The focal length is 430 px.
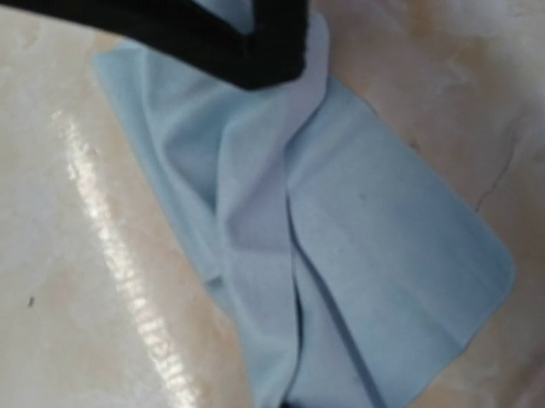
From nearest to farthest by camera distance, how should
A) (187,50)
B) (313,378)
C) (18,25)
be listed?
(187,50), (313,378), (18,25)

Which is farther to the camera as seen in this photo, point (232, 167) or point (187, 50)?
point (232, 167)

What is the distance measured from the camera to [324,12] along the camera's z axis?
0.410 ft

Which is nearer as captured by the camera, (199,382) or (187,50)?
(187,50)

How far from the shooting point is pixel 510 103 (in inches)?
4.63

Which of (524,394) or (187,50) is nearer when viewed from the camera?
(187,50)

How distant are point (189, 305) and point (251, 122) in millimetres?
52

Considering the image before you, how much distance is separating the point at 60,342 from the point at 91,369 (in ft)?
0.041

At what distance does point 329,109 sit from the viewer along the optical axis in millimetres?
121

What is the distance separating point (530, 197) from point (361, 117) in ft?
0.179

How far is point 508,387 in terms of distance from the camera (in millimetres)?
107

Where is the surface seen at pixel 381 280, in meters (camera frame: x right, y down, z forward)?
(0.030, 0.020, 0.113)

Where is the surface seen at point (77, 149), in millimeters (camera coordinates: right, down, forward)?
(-58, -17, 124)

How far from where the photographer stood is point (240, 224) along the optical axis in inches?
4.42

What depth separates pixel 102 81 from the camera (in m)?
0.126

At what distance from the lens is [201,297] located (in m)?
0.116

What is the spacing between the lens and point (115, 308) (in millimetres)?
117

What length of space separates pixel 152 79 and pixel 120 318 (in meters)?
0.069

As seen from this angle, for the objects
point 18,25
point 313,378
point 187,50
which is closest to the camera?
point 187,50

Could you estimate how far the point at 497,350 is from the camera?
4.28 inches

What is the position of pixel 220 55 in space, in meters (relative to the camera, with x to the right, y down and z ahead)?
(-0.010, -0.030, 0.086)

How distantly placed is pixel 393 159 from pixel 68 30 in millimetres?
111

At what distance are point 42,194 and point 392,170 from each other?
103mm
